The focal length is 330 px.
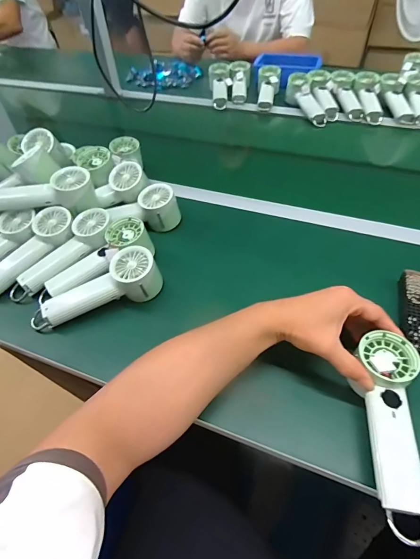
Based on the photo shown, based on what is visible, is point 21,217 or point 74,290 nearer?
point 74,290

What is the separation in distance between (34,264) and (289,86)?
2.776 ft

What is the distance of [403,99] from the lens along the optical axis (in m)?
0.882

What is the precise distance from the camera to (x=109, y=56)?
3.324 feet

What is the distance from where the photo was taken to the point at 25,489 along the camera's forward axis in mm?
262

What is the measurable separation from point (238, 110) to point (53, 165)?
606 mm

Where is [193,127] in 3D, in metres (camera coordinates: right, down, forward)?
(-0.056, -0.528, 1.147)

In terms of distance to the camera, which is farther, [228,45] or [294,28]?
[294,28]

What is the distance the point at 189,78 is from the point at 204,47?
110 mm

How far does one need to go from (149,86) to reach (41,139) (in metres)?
0.649

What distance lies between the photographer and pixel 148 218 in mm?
588

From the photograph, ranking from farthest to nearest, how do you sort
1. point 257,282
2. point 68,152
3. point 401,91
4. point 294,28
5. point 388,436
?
point 294,28, point 401,91, point 68,152, point 257,282, point 388,436

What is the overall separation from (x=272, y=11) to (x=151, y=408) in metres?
1.470

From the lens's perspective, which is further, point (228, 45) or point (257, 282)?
point (228, 45)

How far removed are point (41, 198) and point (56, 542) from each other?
544 mm

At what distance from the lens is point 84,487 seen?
0.281m

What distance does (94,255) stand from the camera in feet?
1.744

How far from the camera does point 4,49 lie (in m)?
1.446

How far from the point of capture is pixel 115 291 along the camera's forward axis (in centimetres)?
48.3

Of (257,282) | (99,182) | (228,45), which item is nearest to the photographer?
(257,282)

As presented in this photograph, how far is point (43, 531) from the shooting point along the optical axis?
239 mm

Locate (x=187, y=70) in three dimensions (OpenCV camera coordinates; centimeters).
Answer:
(-7.7, -71.7, 113.4)

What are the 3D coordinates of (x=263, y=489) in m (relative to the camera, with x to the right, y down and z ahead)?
(0.080, 0.313, 0.492)
